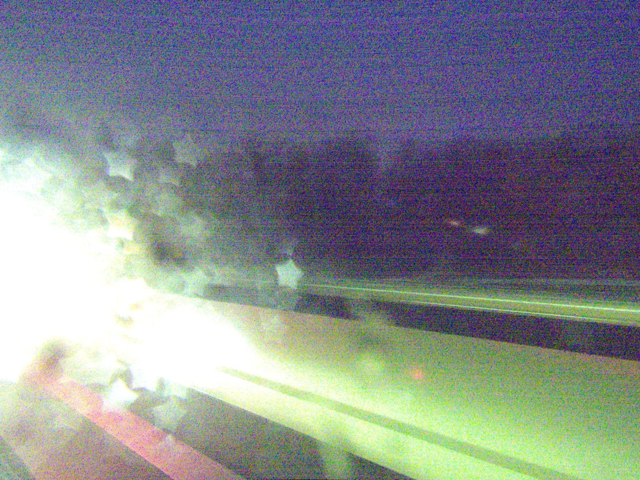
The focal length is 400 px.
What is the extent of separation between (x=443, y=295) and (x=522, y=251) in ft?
61.7

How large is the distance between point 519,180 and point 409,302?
2749 cm

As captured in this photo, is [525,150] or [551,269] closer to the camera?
[551,269]

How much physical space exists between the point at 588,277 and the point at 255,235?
37.3 m

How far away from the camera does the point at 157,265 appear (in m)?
58.3

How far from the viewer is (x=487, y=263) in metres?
33.9

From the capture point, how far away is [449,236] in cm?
3669

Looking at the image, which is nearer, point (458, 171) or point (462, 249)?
point (462, 249)

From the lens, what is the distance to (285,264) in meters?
46.0

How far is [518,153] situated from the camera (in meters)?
37.3

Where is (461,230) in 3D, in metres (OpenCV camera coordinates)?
(13.15, -0.88, 37.67)

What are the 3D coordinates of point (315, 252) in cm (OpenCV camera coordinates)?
(-53, 130, 4407)

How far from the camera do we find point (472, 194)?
39.4 m

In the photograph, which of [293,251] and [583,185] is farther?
[293,251]

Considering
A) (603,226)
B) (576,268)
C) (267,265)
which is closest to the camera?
(576,268)

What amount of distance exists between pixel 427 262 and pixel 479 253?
4372 mm

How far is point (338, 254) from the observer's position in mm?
43104

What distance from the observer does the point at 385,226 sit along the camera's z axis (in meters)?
40.1

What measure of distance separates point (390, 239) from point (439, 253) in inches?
203

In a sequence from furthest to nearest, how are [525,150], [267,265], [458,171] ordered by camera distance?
[267,265], [458,171], [525,150]

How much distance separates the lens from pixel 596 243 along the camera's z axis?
32.4 metres

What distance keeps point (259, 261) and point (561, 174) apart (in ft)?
107

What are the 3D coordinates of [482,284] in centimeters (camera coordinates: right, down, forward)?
(1124, 298, 2816)
